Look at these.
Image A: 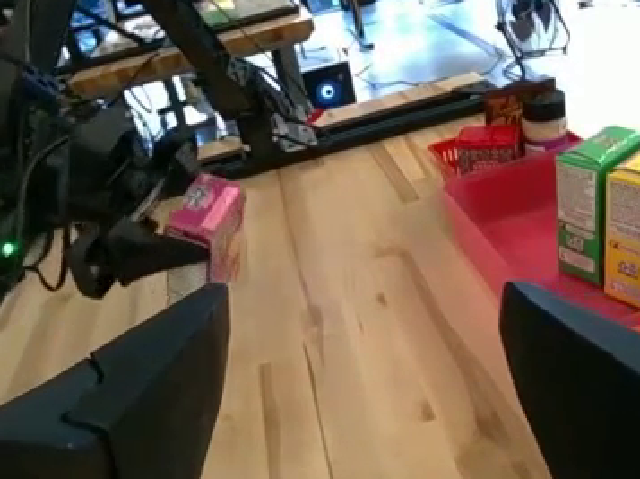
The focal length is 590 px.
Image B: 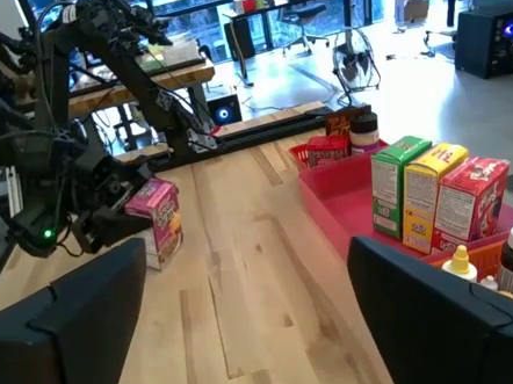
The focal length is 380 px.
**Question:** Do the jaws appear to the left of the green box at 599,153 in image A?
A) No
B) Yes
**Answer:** B)

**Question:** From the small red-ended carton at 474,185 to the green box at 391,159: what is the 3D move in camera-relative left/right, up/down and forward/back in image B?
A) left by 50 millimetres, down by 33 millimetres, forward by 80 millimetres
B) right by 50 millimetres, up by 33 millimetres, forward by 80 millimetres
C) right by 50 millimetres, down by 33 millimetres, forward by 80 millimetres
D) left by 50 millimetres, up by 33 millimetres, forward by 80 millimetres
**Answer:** D)

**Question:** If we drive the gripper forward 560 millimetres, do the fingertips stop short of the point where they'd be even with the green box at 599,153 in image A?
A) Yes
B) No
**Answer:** B)

